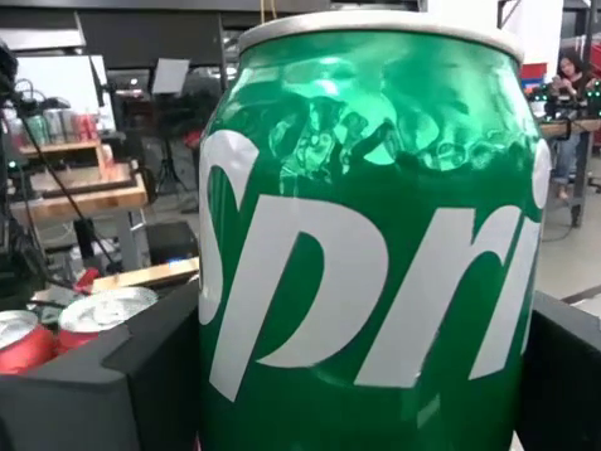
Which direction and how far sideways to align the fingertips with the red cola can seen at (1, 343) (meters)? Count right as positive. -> -0.186
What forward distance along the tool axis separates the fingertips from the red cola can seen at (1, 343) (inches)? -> 3.6
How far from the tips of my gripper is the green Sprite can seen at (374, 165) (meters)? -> 0.062
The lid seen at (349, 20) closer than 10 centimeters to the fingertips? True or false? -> True
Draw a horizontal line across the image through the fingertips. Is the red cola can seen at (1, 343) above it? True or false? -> False
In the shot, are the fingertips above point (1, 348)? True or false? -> True
